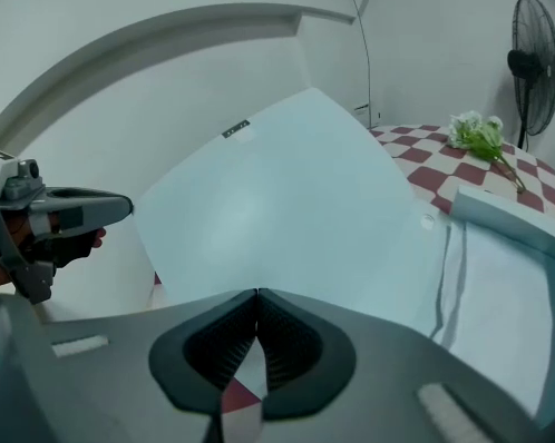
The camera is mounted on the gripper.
Q1. Depth to the point at (377,121), please.
A1. 50.2 in

Q2. Depth to the point at (378,117), please.
A2. 49.5 in

Q3. Depth to the point at (124,131), please.
A3. 20.4 in

Q4. Depth to the point at (388,117), please.
A4. 48.7 in

Q5. Depth to the point at (297,118), please.
A5. 7.6 in

Q6. Depth to the point at (112,125), please.
A6. 18.5 in

